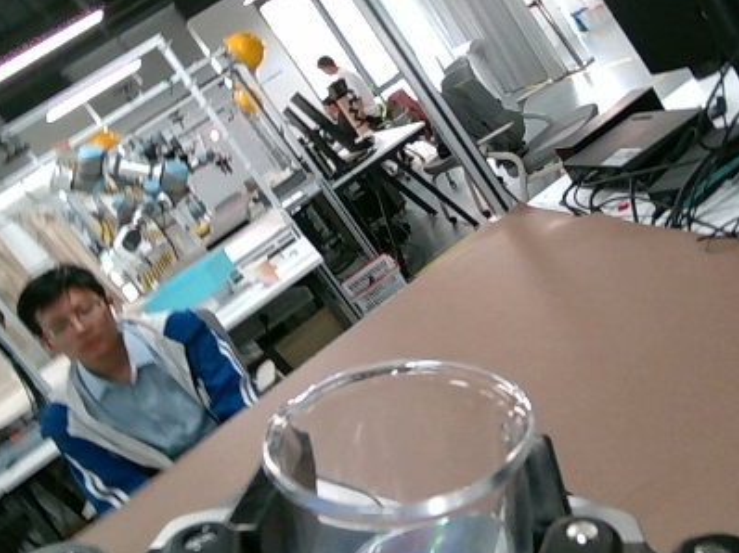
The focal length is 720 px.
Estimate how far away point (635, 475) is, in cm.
59.2
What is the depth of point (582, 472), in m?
0.636
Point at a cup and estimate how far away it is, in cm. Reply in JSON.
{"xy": [396, 461], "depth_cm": 16.6}
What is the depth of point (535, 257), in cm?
116.4
